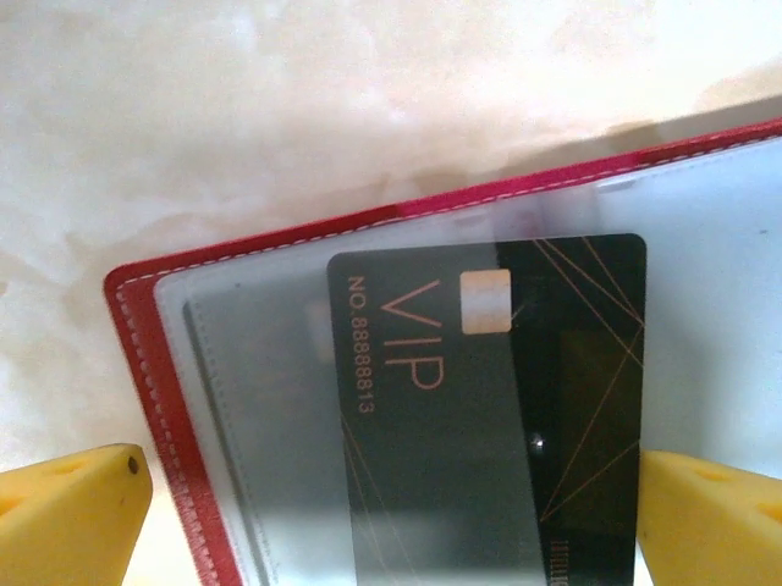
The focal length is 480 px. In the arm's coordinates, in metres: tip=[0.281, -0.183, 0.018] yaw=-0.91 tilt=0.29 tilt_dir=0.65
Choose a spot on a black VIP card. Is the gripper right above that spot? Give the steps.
Black VIP card: pixel (489, 403)
Spot straight below the gripper: (387, 472)
Error right in the picture ≈ 0.019 m
Error up in the picture ≈ 0.016 m
Picture right, in the arm's axes = (cos(yaw), sin(yaw)) = (cos(-0.91), sin(-0.91)) = (0.614, -0.790)
Picture up, in the arm's axes = (-sin(yaw), cos(yaw)) = (0.790, 0.614)
Move = error right × picture right + error up × picture up = 0.019 × (0.614, -0.790) + 0.016 × (0.790, 0.614) = (0.024, -0.005) m
Goal = tip + move = (0.281, -0.183) + (0.024, -0.005) = (0.305, -0.188) m
Distance to move = √(0.024² + (-0.005)²) = 0.025 m
Lined up (within 0.02 m)? 0.025 ≥ 0.02, so no
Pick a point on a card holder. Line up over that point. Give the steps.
Card holder: pixel (137, 366)
Spot straight below the gripper: (387, 472)
Error right in the picture ≈ -0.052 m
Error up in the picture ≈ 0.019 m
Picture right, in the arm's axes = (cos(yaw), sin(yaw)) = (cos(-0.91), sin(-0.91)) = (0.614, -0.790)
Picture up, in the arm's axes = (-sin(yaw), cos(yaw)) = (0.790, 0.614)
Move = error right × picture right + error up × picture up = -0.052 × (0.614, -0.790) + 0.019 × (0.790, 0.614) = (-0.017, 0.053) m
Goal = tip + move = (0.281, -0.183) + (-0.017, 0.053) = (0.264, -0.130) m
Distance to move = √((-0.017)² + 0.053²) = 0.056 m
Lined up before moving (within 0.02 m)? 0.056 ≥ 0.02, so no
